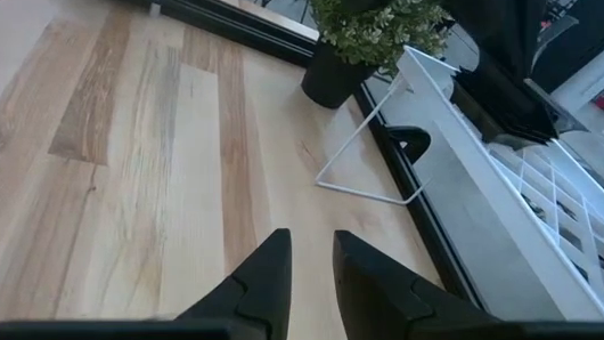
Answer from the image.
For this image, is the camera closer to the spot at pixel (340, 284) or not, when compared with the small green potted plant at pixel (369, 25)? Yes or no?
yes
